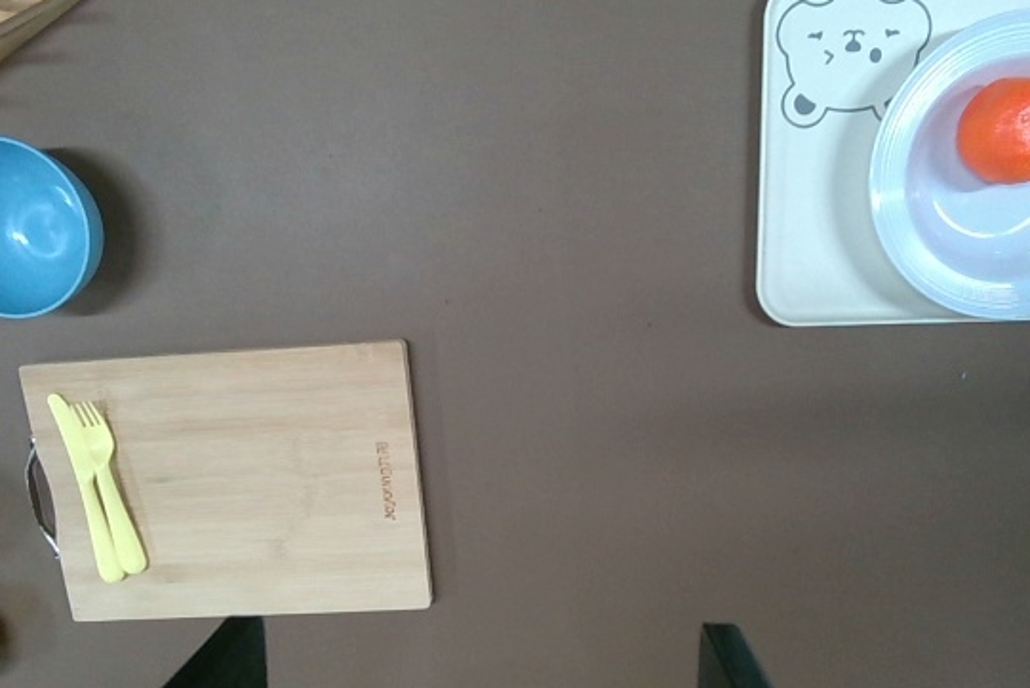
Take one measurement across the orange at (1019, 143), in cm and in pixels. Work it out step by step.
Actual size ≈ 7.2 cm
Edge pixels: (1019, 79), (1019, 182)
Size in the image = 182 - 79 = 103 px
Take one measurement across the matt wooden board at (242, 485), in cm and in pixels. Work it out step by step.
Actual size ≈ 32.2 cm
Edge pixels: (54, 497), (417, 474)
Size in the image = sqrt((417 - 54)^2 + (497 - 474)^2) = 364 px
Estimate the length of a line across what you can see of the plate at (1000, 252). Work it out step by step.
Actual size ≈ 22.8 cm
Edge pixels: (1001, 14), (1001, 317)
Size in the image = 317 - 14 = 303 px
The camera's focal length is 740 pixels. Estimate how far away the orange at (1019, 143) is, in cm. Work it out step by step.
Depth = focal length * actual size / size in the image = 740 * 7.2 / 103 = 51.7 cm
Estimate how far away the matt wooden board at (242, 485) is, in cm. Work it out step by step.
Depth = focal length * actual size / size in the image = 740 * 32.2 / 364 = 65.5 cm
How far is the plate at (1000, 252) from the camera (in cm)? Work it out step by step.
Depth = focal length * actual size / size in the image = 740 * 22.8 / 303 = 55.7 cm
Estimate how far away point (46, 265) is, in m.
0.599
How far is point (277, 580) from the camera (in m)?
0.651
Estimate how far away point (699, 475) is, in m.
0.631
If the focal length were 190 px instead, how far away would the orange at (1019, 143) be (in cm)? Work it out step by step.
Depth = focal length * actual size / size in the image = 190 * 7.2 / 103 = 13.3 cm
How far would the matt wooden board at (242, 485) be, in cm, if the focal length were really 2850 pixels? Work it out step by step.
Depth = focal length * actual size / size in the image = 2850 * 32.2 / 364 = 252.1 cm
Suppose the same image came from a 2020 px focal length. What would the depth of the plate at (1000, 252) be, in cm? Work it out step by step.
Depth = focal length * actual size / size in the image = 2020 * 22.8 / 303 = 152.0 cm
